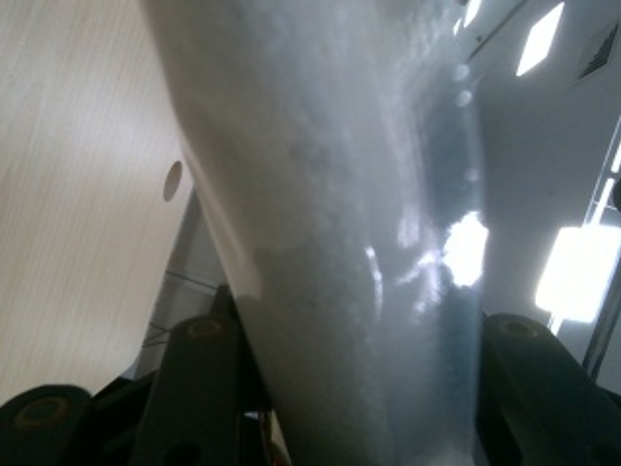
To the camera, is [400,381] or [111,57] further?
[111,57]

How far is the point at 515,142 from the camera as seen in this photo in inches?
111.83

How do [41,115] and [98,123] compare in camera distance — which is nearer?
[41,115]

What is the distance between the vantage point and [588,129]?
2440 millimetres

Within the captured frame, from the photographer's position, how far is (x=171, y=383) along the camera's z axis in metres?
0.060

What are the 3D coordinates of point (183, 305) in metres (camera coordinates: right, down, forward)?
(-0.524, 0.300, 1.720)

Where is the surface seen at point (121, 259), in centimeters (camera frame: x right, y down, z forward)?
(-18.8, 2.6, 41.1)

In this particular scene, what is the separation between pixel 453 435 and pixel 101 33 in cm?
30.3

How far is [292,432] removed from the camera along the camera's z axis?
7.0 cm

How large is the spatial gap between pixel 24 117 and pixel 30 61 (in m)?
0.030

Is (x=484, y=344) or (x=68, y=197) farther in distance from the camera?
(x=68, y=197)

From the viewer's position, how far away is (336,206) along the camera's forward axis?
6.9 cm

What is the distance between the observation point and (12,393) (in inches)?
11.41

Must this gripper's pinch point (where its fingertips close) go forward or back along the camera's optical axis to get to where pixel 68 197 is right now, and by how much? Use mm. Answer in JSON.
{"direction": "forward", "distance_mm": 175}

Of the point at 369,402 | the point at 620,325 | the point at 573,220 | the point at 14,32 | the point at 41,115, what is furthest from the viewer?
the point at 573,220

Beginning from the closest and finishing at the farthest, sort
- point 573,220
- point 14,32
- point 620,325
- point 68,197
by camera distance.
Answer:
point 14,32 → point 68,197 → point 620,325 → point 573,220

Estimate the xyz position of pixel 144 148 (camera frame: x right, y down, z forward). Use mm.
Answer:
(-155, -79, 388)

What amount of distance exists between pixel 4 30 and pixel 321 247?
8.53 inches

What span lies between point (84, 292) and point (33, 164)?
149 millimetres

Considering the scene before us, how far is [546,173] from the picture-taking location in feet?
8.533

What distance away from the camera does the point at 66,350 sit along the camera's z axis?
352 mm

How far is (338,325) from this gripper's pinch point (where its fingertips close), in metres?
0.045

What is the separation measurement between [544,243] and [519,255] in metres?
0.169

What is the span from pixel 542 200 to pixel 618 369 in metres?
0.989

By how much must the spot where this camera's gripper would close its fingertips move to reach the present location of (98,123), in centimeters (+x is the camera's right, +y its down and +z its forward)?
(-15.8, -8.5, 18.4)

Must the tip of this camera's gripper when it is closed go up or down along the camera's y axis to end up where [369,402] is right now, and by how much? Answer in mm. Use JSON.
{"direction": "down", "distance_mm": 21}

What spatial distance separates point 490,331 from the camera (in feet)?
0.238
